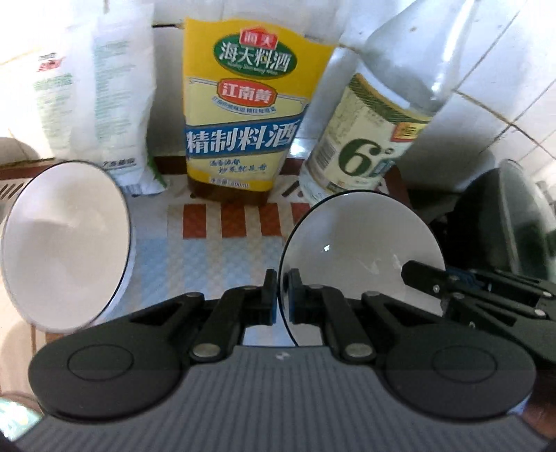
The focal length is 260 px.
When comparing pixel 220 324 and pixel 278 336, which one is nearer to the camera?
pixel 220 324

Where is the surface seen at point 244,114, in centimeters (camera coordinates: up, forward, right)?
(5.6, 13.3, -2.0)

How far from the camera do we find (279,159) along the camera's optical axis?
0.17 metres

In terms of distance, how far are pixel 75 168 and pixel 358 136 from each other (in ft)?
0.66

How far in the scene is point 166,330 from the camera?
0.211 ft

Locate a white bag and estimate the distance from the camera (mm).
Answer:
(104, 104), 138 mm

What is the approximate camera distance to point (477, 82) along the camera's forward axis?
18.0 cm

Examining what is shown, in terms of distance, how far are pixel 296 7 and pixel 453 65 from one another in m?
0.10

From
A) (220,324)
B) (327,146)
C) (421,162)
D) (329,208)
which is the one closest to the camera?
(220,324)

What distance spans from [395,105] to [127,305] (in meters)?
0.24

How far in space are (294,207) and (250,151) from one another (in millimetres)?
96

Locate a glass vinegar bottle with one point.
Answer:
(365, 139)

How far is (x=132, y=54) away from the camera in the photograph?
0.410ft

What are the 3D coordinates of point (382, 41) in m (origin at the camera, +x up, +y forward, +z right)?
(0.104, 0.119, 0.061)

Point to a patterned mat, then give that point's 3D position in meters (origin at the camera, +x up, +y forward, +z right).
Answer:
(208, 257), at (-0.034, 0.204, -0.059)

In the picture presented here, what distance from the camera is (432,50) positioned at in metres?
0.11

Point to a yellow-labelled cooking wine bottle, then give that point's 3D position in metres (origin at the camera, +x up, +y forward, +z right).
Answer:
(243, 114), at (0.055, 0.133, -0.020)

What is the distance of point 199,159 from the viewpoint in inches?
6.69

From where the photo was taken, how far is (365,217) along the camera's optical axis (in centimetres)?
16.4

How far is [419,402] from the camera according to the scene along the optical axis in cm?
3.8

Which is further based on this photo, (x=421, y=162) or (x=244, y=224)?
(x=421, y=162)
